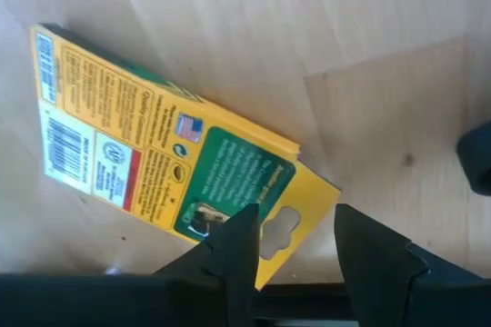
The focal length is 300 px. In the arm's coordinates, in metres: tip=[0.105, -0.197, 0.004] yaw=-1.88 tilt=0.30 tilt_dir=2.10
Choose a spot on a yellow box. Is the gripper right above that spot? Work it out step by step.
Yellow box: at (148, 146)
Going straight down, the gripper lands at: (298, 208)
Offset right in the picture ≈ -0.058 m
Offset up in the picture ≈ 0.021 m
Picture right, in the arm's axes = (cos(yaw), sin(yaw)) = (cos(-1.88), sin(-1.88)) = (-0.304, -0.953)
Picture up, in the arm's axes = (-sin(yaw), cos(yaw)) = (0.953, -0.304)
Move = offset right · picture right + offset up · picture up = -0.058 · (-0.304, -0.953) + 0.021 · (0.953, -0.304) = (0.038, 0.049) m
Target = tip + move = (0.105, -0.197) + (0.038, 0.049) = (0.143, -0.148) m
Distance to move = √(0.038² + 0.049²) = 0.062 m
Lined up (within 0.02 m)? 0.062 ≥ 0.02, so no
